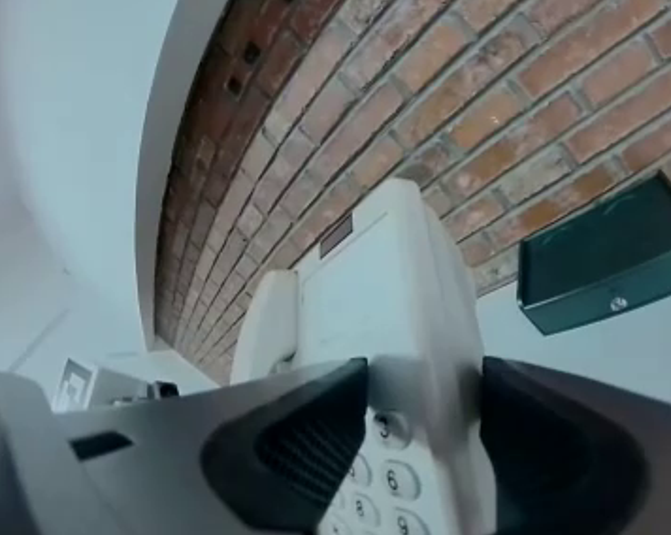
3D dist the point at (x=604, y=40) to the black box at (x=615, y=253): 27.4 cm
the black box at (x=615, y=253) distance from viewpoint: 23.0 cm
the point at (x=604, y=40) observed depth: 17.2 cm
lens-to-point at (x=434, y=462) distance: 8.0 cm
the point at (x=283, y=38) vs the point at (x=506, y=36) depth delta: 14.4 cm
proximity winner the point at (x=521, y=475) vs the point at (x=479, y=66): the point at (x=521, y=475)
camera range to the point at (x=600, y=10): 15.2 cm
